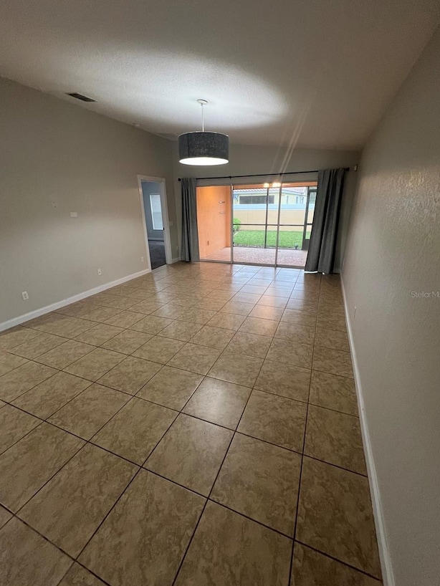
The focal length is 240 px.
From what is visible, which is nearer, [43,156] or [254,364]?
[254,364]

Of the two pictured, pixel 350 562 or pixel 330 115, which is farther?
pixel 330 115

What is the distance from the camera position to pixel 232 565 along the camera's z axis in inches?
43.1

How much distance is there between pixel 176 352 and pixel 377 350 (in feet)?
6.08

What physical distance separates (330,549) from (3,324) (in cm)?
399

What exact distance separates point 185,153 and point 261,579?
3.49m

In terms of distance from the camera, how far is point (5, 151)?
2935 mm

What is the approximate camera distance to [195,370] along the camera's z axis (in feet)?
7.75

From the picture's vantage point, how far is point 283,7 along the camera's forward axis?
124 cm

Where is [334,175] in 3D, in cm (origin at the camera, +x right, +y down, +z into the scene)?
(229, -235, 491)

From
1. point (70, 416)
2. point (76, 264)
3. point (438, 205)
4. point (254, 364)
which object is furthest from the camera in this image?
point (76, 264)

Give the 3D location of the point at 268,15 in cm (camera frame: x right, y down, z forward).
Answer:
(26, -148, 131)

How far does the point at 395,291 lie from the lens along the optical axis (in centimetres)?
145

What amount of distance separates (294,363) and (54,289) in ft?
11.9

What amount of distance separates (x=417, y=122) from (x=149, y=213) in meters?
10.6

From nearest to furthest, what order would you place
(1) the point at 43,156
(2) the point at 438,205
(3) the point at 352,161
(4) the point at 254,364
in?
1. (2) the point at 438,205
2. (4) the point at 254,364
3. (1) the point at 43,156
4. (3) the point at 352,161

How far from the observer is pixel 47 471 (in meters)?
1.48

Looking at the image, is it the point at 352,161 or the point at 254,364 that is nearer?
the point at 254,364

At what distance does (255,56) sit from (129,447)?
2.87m

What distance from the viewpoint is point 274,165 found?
17.6ft

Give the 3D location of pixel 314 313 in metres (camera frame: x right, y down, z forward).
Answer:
(1.36, 0.30, 3.55)

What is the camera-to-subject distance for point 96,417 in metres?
1.87

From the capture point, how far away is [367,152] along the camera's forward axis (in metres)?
3.49
